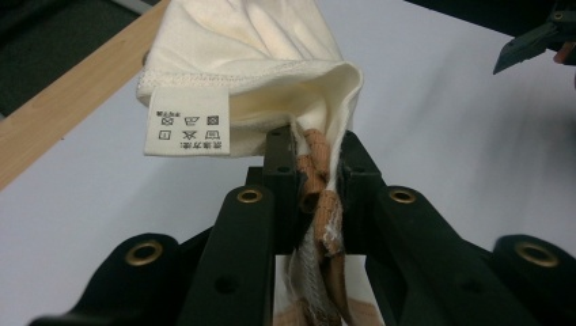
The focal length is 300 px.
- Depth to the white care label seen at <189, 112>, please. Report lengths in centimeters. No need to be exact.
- Around 9 cm.
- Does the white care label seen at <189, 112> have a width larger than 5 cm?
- No.
